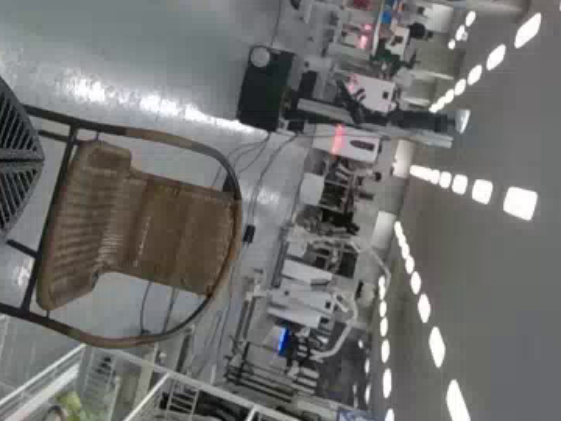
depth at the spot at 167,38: 2.8m
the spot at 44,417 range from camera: 1.7m
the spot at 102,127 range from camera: 1.4m
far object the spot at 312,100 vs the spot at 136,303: the spot at 312,100
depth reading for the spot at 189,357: 5.4m
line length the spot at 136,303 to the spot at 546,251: 3.7m
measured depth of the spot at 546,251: 5.6m
